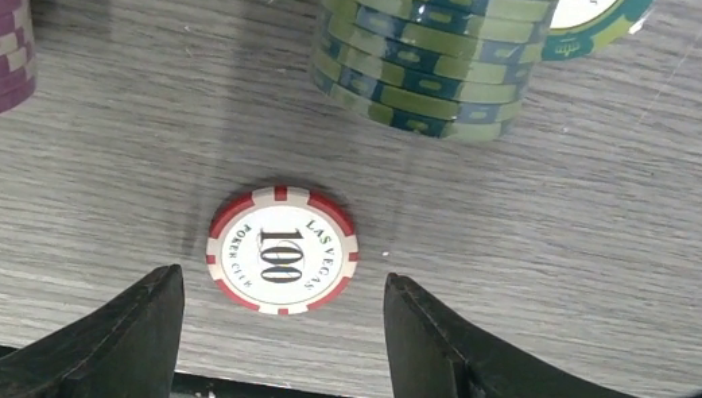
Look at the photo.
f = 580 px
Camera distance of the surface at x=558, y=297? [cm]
17.4 cm
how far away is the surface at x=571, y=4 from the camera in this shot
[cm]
12.6 cm
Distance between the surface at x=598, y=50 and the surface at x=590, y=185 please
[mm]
35 mm
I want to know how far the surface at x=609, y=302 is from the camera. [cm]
17.7 cm
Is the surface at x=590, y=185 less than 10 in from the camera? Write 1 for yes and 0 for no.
1
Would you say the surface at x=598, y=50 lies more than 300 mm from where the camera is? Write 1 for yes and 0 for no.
0
